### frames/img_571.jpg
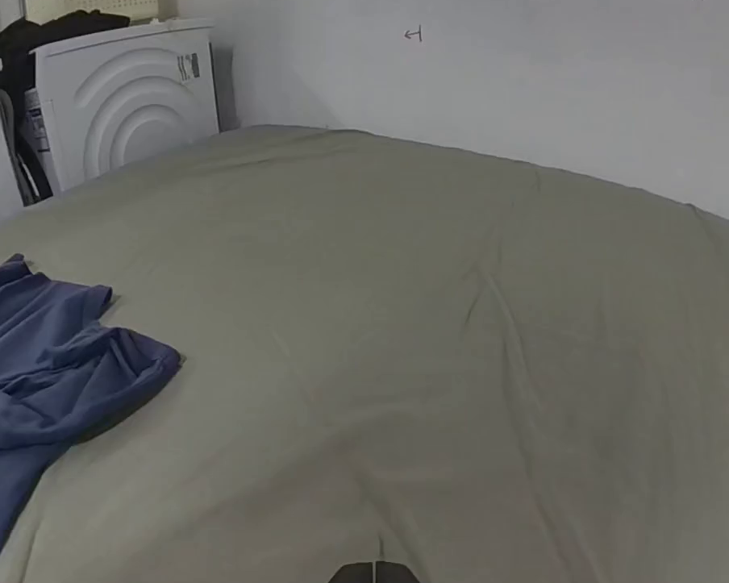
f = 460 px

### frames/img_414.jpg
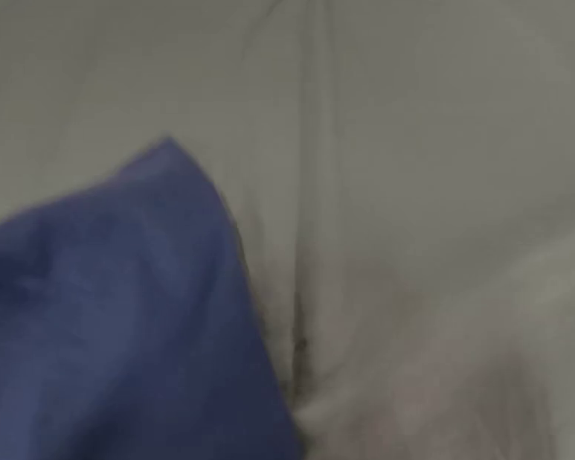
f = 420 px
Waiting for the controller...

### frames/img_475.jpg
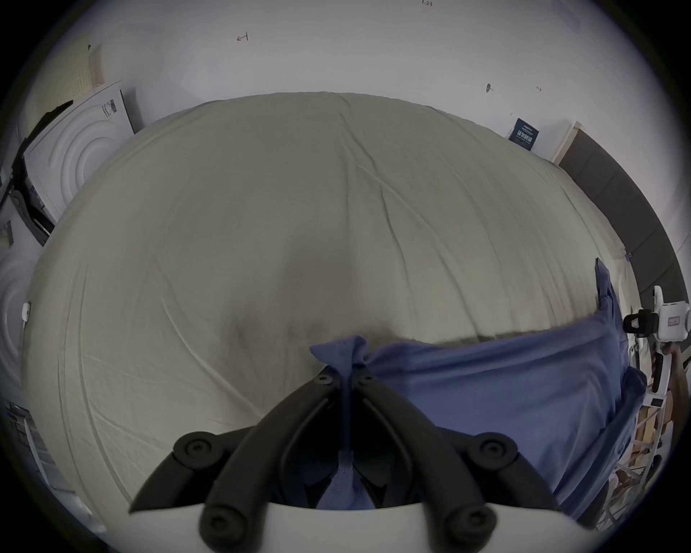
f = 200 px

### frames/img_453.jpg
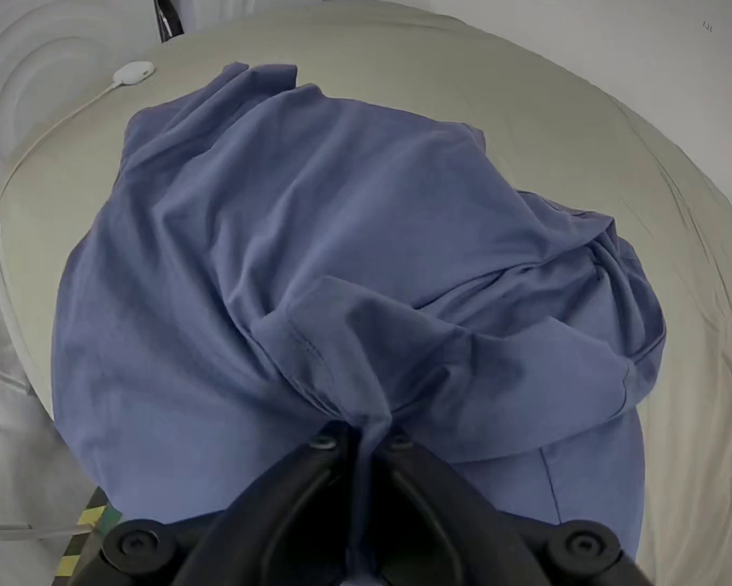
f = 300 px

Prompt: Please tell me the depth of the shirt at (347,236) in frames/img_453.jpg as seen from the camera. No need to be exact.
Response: ~14 centimeters

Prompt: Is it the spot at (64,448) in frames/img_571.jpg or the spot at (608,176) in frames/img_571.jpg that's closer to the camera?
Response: the spot at (64,448) in frames/img_571.jpg

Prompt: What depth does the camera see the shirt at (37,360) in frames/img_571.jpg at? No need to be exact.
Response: ~35 centimeters

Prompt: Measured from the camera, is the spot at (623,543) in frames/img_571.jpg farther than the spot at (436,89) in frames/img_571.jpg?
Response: no

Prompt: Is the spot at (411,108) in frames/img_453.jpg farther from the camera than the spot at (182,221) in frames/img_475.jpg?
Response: yes

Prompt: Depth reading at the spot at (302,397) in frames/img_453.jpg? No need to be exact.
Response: ~12 centimeters

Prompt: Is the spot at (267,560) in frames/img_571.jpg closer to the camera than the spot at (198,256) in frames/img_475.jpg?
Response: no

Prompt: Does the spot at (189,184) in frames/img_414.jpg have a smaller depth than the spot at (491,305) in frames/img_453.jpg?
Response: no

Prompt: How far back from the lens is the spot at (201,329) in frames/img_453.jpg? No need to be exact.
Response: ~13 centimeters

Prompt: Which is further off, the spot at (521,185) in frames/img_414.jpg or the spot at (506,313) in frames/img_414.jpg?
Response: the spot at (521,185) in frames/img_414.jpg

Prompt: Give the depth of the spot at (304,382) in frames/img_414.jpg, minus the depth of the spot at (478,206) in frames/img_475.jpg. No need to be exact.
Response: -9 centimeters

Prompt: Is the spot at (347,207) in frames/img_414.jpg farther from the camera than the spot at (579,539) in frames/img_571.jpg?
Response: no

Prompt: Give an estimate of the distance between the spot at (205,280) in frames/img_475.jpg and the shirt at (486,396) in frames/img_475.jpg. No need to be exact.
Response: ~26 centimeters

